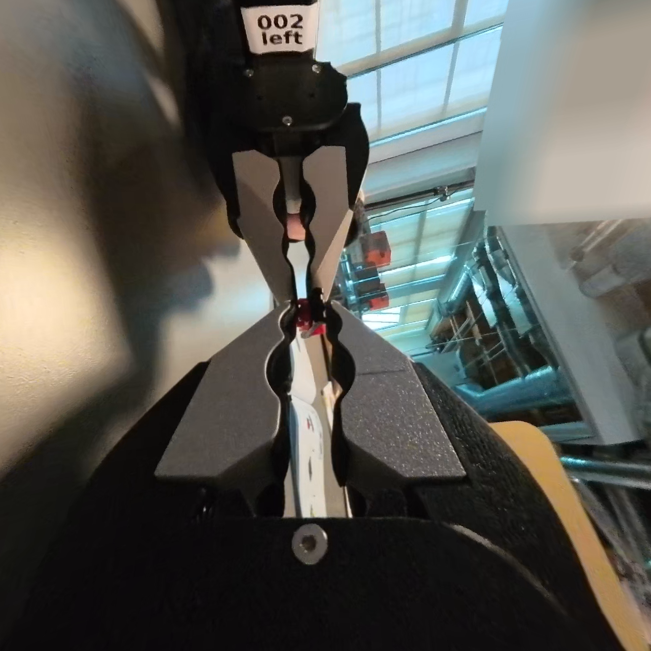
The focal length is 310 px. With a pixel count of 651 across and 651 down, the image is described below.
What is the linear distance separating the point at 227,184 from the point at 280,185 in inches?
1.11

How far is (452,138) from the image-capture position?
349.9 centimetres

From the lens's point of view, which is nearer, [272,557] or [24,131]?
[272,557]

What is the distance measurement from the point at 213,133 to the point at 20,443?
16.8 centimetres

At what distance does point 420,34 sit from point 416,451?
3607mm

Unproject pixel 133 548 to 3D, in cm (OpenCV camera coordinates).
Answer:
(-3.3, 3.8, 5.1)

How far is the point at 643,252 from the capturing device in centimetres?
219.7

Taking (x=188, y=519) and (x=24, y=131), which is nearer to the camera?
(x=188, y=519)

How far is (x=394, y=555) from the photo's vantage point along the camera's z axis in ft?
0.159

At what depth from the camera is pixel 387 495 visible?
60 mm

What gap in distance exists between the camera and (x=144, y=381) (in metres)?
0.114

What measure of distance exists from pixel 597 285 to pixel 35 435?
3522 mm

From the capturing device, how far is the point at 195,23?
21.8cm

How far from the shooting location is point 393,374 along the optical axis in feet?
0.300

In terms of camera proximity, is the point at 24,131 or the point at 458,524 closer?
the point at 458,524

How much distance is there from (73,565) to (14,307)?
0.064 meters

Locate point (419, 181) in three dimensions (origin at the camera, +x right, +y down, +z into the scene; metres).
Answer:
(1.008, -1.572, 3.445)

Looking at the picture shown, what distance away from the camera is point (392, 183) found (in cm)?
346.9

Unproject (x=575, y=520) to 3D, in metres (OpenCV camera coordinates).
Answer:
(0.399, 0.315, 0.508)

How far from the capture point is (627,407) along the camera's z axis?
2.496 m

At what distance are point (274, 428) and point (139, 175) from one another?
0.137 meters
